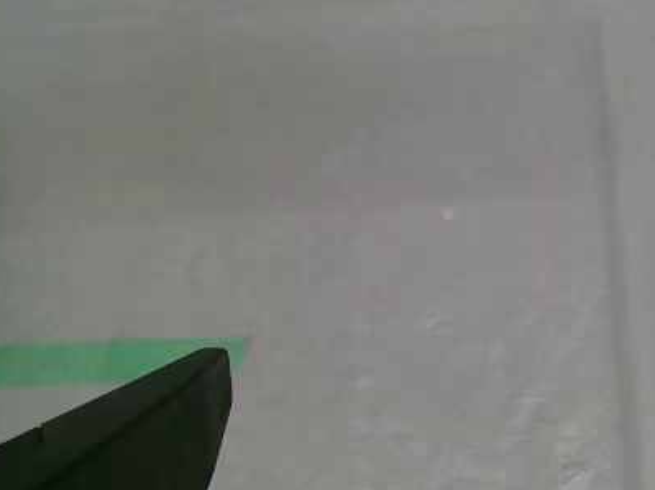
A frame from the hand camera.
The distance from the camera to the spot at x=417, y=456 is 26 cm.
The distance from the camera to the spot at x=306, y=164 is 29 cm.
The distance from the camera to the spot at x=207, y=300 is 29 cm.
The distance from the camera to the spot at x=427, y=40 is 29 cm.
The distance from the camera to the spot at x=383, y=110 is 29 cm.
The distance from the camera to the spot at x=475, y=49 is 29 cm.
